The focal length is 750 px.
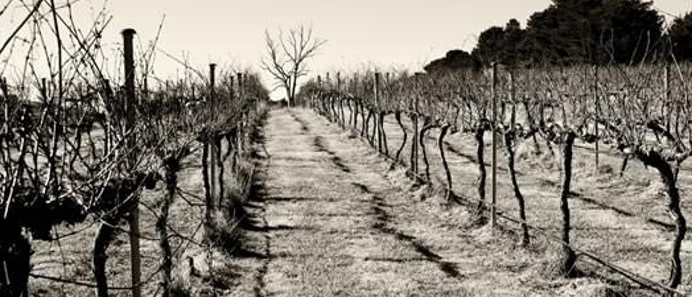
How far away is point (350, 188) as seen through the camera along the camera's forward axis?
13.2m

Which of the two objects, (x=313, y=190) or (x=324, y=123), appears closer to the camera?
(x=313, y=190)

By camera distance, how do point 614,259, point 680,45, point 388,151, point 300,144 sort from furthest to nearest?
point 680,45 > point 300,144 > point 388,151 > point 614,259

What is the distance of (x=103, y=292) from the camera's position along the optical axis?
232 inches

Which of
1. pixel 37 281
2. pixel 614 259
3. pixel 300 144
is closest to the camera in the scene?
pixel 37 281

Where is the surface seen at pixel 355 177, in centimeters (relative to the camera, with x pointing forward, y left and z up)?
(1455, -19, -56)

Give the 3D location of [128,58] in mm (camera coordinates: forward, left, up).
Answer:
(4966, 1431, 591)

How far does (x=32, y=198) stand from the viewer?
3.34m

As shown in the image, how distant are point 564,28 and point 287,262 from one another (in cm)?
2807

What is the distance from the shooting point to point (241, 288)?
7.10 metres

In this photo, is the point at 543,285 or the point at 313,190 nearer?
the point at 543,285

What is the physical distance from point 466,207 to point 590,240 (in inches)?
74.0

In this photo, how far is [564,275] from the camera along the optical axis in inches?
282

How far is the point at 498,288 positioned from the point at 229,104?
6696 millimetres

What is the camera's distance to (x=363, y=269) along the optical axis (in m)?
7.78

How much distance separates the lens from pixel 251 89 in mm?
27065

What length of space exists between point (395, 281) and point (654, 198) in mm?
5869

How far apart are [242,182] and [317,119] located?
21.2m

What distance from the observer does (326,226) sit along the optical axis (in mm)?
9948

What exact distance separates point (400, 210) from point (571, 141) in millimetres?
3896

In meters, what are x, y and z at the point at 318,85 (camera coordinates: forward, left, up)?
(39.22, 1.41, 3.29)

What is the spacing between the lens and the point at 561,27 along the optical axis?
3413 cm

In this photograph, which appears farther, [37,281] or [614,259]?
[614,259]
